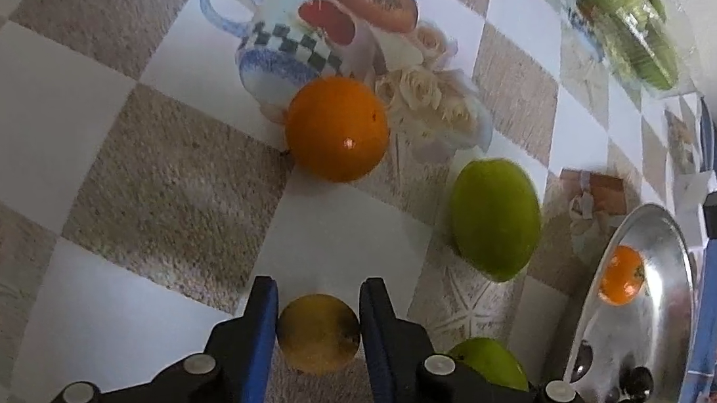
To tow the green fruit at (494, 207) over to the small orange at (337, 132), which way should the robot drag it, right or left?

Left.

Suppose someone rolled the green fruit at (494, 207) directly at the small orange at (337, 132). Would it head toward the right or left of the photo?

Left.

